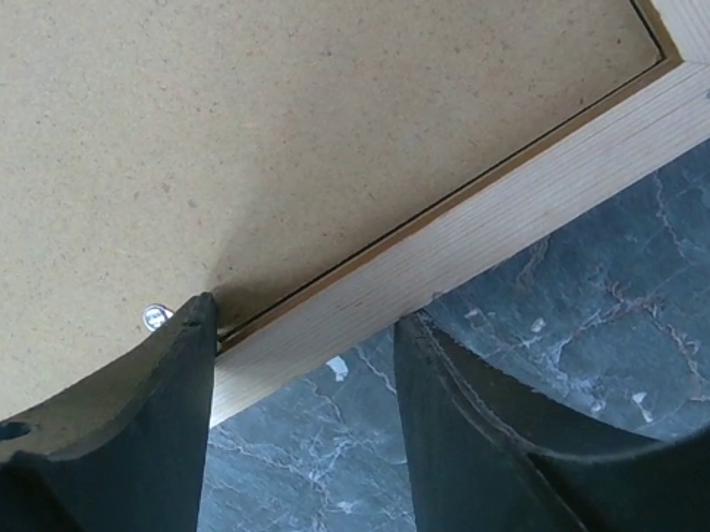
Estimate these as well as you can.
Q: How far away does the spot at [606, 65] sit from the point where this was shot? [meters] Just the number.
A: 0.128
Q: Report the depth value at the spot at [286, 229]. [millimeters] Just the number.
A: 146
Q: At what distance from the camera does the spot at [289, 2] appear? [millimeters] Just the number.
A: 127
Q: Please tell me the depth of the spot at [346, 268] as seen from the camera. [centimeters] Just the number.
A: 14.6
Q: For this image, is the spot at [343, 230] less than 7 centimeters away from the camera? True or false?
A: False
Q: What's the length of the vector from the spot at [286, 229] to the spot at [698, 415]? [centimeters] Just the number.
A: 11.1
